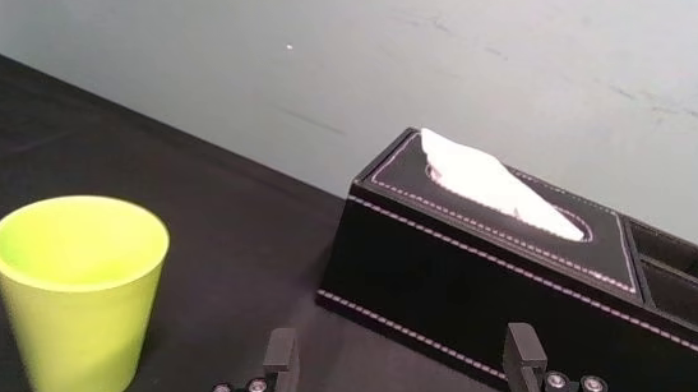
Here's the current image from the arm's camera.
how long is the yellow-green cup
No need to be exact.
The overall length of the yellow-green cup works out to 4 inches.
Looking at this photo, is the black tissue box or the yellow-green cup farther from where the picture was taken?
As for the black tissue box and the yellow-green cup, the farther away is the black tissue box.
